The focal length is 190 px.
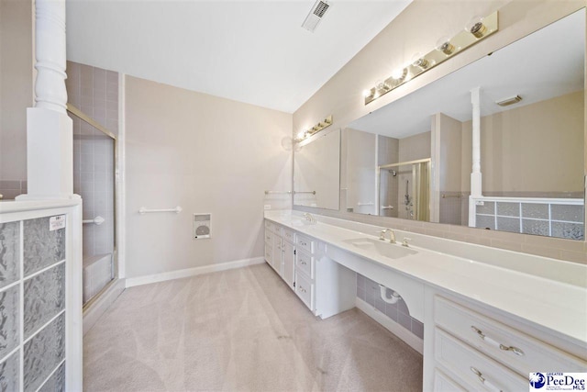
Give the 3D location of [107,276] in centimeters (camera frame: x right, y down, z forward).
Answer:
(-205, 89, 213)

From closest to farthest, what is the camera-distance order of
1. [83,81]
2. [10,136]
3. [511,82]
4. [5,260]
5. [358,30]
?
[5,260]
[511,82]
[10,136]
[358,30]
[83,81]

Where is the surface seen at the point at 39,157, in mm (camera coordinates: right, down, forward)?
(-1251, -190, 949)

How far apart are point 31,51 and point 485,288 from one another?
2.84 metres

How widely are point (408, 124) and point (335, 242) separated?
3.58 ft

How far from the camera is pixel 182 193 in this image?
8.57ft

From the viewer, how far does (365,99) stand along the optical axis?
1.83 metres

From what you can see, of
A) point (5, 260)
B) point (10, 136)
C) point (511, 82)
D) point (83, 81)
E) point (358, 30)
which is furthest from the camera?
point (83, 81)

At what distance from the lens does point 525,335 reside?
0.61 meters

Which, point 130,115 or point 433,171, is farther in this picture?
point 130,115

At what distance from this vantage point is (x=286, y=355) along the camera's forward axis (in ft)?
4.53

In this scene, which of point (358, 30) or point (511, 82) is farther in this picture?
point (358, 30)

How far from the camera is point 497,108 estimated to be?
1039 millimetres

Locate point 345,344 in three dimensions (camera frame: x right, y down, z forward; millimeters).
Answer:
(399, 1144, 1481)

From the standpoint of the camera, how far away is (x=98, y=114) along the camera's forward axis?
223cm

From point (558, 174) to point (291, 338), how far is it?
73.2 inches

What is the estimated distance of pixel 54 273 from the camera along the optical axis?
0.94 meters

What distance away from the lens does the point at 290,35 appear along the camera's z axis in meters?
1.75

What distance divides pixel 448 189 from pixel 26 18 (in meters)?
2.98

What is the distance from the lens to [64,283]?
3.21ft

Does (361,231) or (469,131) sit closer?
(469,131)

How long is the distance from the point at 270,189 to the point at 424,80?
235 centimetres

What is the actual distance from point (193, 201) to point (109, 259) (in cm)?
107
